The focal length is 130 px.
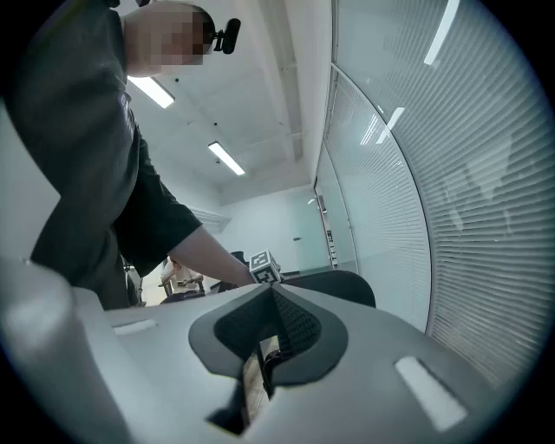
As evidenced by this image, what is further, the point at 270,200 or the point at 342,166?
the point at 270,200

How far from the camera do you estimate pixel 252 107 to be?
6.584ft

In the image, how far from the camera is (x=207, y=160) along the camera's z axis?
297.5cm

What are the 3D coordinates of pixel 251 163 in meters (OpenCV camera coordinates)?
(-0.723, -1.657, 3.602)

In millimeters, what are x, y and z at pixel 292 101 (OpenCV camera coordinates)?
(309, -2322, 2017)

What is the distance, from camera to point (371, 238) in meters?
1.08

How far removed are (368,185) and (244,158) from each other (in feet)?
10.51

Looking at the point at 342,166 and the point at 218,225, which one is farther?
the point at 218,225

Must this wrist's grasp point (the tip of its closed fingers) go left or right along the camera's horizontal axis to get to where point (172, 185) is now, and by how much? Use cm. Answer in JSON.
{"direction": "left", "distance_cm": 236.4}

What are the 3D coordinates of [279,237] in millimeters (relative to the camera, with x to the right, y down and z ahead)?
(86, 503, 3868)

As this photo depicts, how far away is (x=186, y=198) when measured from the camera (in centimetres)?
287.0

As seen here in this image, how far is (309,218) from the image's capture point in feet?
12.51

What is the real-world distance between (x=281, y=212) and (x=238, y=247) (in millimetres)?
1721

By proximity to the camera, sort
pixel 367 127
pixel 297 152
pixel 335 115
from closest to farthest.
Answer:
1. pixel 367 127
2. pixel 335 115
3. pixel 297 152

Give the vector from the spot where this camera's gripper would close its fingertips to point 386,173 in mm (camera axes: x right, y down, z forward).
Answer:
(741, -365, 594)

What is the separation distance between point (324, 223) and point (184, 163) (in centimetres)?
411.4

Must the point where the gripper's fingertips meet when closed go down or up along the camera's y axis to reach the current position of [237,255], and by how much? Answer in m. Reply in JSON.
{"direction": "down", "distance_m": 0.433}

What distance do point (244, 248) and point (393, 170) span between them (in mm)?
3956

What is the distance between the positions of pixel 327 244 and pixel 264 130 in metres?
3.38

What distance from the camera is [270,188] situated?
404.2cm

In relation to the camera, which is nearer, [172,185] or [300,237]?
[172,185]

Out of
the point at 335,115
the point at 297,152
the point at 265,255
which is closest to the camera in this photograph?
the point at 265,255

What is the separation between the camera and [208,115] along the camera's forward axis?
6.165ft

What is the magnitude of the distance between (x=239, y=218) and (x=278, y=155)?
7.437ft

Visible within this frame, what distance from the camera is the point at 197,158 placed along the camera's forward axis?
275.6 centimetres

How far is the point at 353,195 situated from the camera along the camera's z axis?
1.32 m

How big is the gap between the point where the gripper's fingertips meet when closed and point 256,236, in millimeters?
3926
